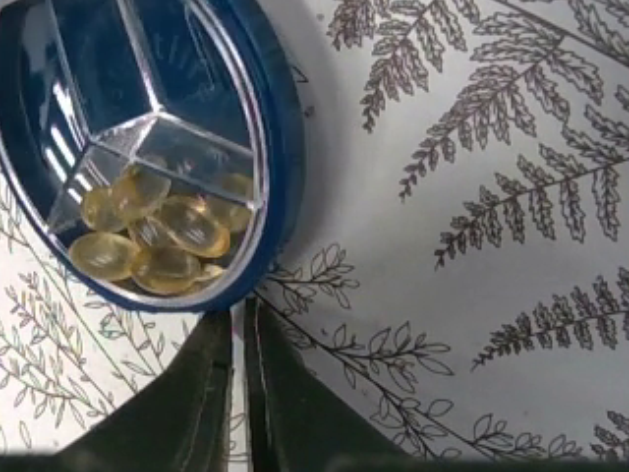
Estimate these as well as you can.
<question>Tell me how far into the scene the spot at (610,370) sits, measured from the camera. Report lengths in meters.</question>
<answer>It's roughly 0.121 meters from the lens.</answer>
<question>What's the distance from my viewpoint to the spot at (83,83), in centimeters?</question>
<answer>Looks like 14.4 centimeters.</answer>
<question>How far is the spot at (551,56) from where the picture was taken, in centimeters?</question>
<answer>Roughly 11.5 centimeters from the viewpoint.</answer>
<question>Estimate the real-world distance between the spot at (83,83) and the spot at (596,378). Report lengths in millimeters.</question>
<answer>Somewhere around 103 millimeters.</answer>
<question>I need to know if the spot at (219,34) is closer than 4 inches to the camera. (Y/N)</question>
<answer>N.</answer>
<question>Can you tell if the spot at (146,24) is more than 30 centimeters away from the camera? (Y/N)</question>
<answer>N.</answer>
